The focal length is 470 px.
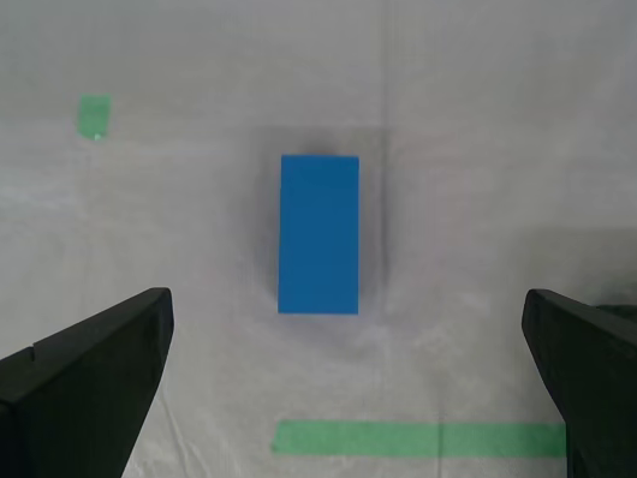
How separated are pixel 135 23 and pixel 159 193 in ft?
0.341

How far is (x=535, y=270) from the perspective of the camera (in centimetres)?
26.9

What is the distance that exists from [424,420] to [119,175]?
0.714ft

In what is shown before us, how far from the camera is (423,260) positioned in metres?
0.269

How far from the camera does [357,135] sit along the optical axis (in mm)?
272

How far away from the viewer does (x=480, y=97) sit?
0.900 feet

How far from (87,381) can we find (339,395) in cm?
20.1

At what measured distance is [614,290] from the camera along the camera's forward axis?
0.888 feet

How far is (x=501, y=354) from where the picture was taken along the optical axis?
0.864 feet

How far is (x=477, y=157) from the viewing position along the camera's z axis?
0.896 ft

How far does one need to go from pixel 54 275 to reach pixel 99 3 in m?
0.163

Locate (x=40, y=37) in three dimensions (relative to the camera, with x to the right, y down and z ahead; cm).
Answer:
(-16.6, -12.0, 27.2)

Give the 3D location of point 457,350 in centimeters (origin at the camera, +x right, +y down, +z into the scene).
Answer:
(7.6, 6.1, 26.3)

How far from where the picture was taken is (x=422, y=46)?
0.902 ft

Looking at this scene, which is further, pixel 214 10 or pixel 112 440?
pixel 214 10

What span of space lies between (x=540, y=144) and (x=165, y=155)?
8.47 inches

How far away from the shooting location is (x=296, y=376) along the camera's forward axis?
25.6cm

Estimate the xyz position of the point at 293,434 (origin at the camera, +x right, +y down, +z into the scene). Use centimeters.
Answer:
(-1.3, 10.4, 25.3)

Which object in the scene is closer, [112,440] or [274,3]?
[112,440]
